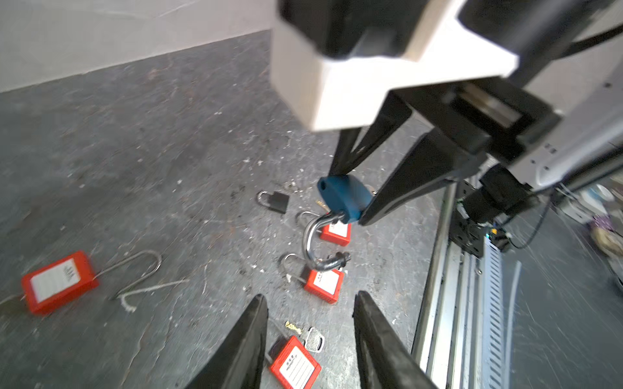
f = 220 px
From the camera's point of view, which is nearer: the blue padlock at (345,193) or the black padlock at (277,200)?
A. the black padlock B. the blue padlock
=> B
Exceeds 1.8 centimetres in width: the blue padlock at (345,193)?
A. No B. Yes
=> B
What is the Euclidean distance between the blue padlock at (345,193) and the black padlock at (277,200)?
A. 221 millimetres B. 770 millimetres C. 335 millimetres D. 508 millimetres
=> A
